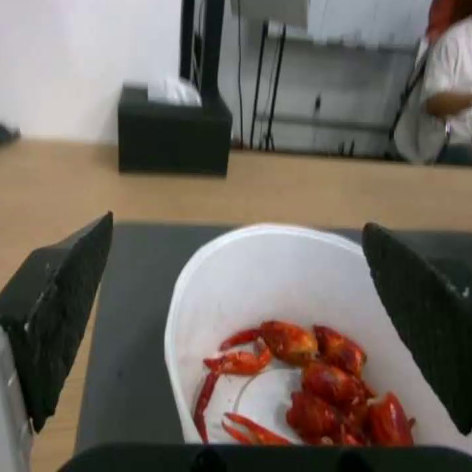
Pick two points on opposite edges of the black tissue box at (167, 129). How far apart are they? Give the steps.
Physical span ≈ 19.5 cm
Edge pixels: (118, 128), (230, 132)
Span in pixels = √((230 − 118)² + (132 − 128)²) = 112 px
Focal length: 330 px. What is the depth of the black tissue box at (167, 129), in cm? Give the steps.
Depth = focal length × physical span / span in pixels = 330 × 19.5 / 112 = 57.5 cm
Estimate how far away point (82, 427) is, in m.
0.264
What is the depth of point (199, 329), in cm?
27.1
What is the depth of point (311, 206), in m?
0.584
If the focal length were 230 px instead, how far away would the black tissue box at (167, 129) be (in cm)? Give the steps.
Depth = focal length × physical span / span in pixels = 230 × 19.5 / 112 = 40.0 cm
